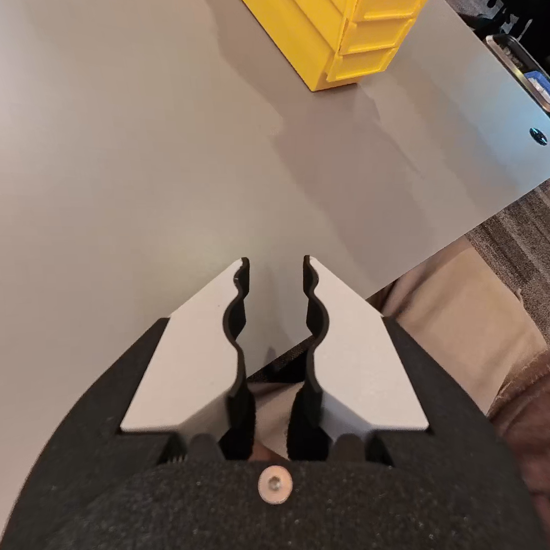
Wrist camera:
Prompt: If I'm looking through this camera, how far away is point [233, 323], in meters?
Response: 0.101 m.

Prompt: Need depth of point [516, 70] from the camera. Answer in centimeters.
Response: 113.3 cm.

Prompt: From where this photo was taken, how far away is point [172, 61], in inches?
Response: 11.3 in.

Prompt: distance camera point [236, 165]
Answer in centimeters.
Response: 25.9 cm.

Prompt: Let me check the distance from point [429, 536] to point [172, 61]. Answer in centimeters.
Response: 36.9 cm.

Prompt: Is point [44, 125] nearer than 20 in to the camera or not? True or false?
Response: True.

